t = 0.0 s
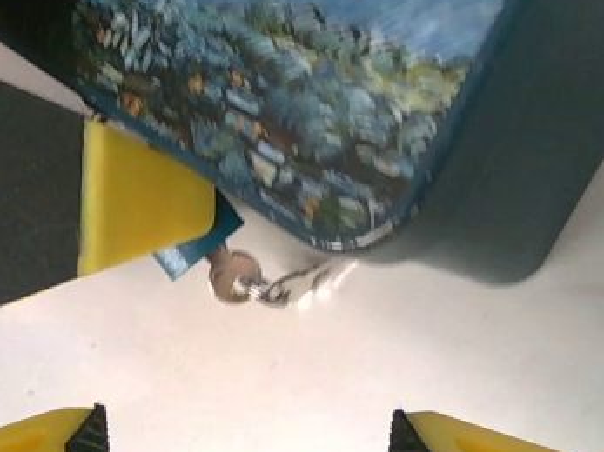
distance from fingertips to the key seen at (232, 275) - 102 millimetres
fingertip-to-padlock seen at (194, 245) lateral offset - 14 millimetres left
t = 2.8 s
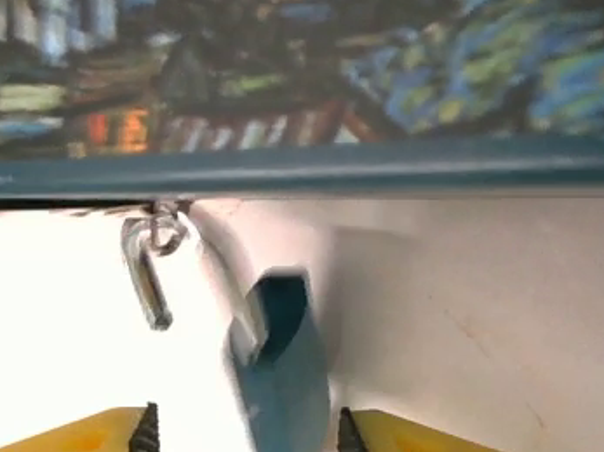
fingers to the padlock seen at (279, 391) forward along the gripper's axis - 7 millimetres
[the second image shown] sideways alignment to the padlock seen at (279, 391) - 4 millimetres right
